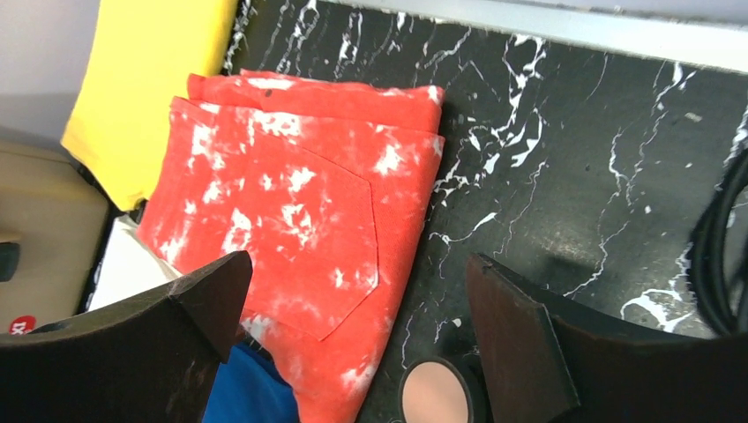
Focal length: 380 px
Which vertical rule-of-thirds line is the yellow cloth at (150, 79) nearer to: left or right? Left.
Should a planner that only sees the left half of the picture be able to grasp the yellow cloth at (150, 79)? Yes.
